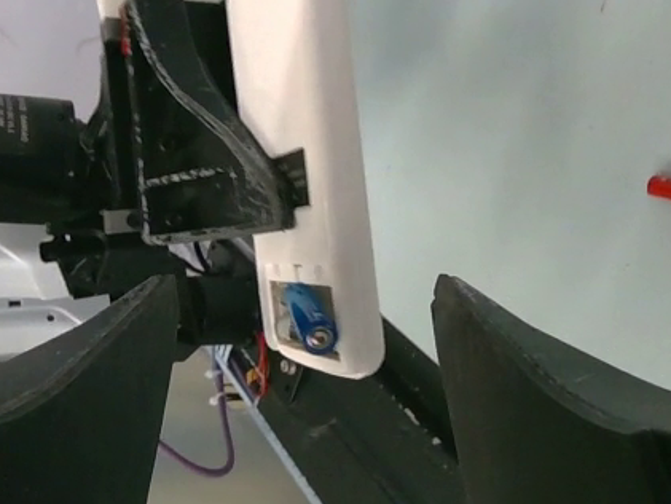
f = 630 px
What's the length of the vector from pixel column 574, row 270 to pixel column 158, row 8?
A: 248 millimeters
B: 487 millimeters

A

Does pixel column 308, row 492 fall at a range of less than 300 millimeters from the camera?
A: Yes
B: No

B

Give me the range from the camera to pixel column 534, row 88.
A: 364 millimeters
B: 94 millimeters
C: 48 millimeters
D: 185 millimeters

A

Is the gap between the camera and pixel column 158, row 8 smaller than 100 millimeters?
A: Yes
B: No

B

Next, the distance between pixel column 308, row 492 and pixel column 534, row 88.
A: 192 millimeters
B: 653 millimeters
C: 354 millimeters
D: 104 millimeters

C

Pick the nearer of pixel column 574, row 270 and pixel column 180, row 50.
A: pixel column 574, row 270
B: pixel column 180, row 50

B

Give me the depth of pixel column 536, row 307.
A: 726 millimeters
B: 178 millimeters
C: 360 millimeters

C

What's the range from the camera to pixel column 78, row 439?
A: 86 millimeters
B: 150 millimeters

A

